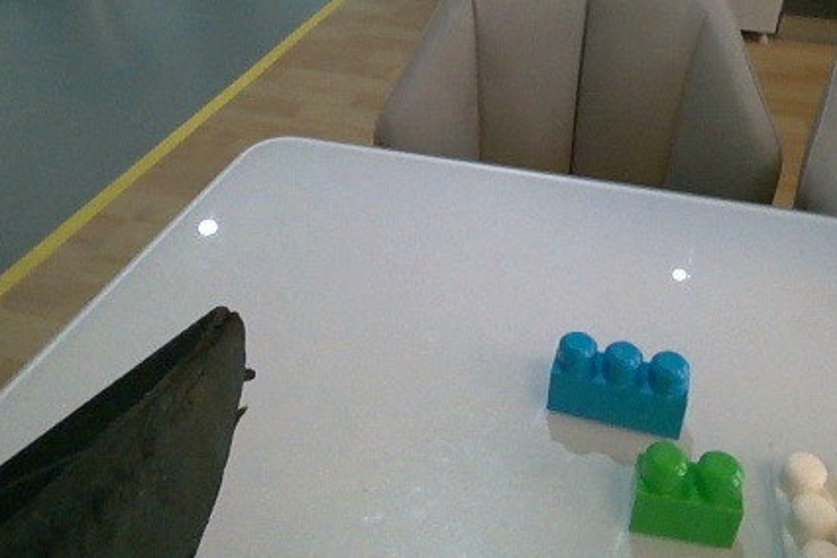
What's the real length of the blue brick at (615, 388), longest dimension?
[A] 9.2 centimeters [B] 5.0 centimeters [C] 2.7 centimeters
[A]
